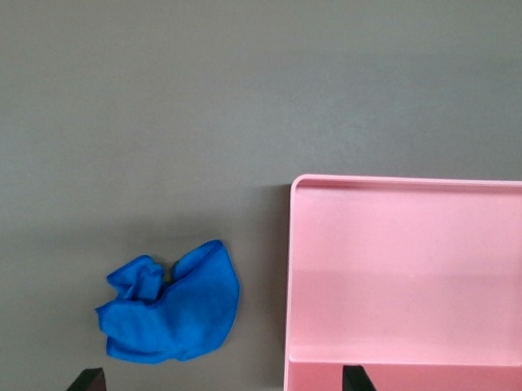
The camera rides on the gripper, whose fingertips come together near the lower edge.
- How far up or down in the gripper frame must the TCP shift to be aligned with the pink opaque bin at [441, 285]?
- down by 1.9 inches
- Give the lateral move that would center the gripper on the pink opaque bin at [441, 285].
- right by 9.6 inches
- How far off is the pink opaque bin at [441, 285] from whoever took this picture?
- ~19.0 inches
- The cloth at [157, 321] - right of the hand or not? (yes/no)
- no
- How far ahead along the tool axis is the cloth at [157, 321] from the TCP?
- ~10.7 inches
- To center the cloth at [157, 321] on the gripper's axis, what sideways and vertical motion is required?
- left by 3.5 inches; down by 3.0 inches
